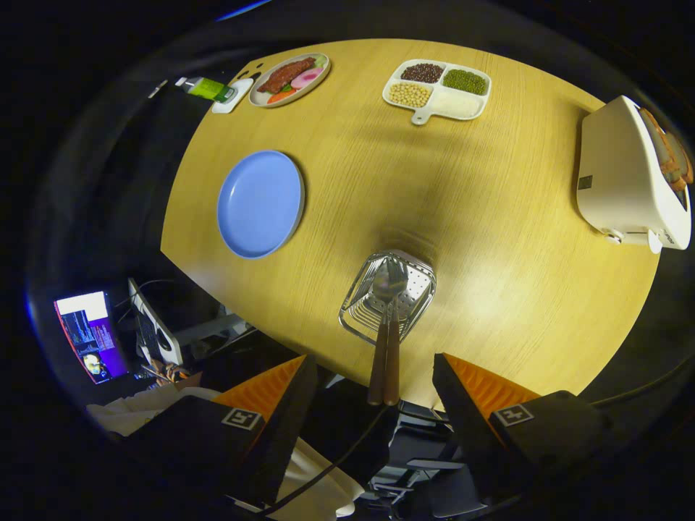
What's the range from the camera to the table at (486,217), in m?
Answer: 0.265 m
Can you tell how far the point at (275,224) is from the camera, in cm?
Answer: 38.2 cm
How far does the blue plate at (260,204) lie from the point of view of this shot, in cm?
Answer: 39.2 cm
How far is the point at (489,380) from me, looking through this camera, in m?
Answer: 0.089 m
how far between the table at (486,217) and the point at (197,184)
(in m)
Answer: 0.620 m
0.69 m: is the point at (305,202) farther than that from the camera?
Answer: No
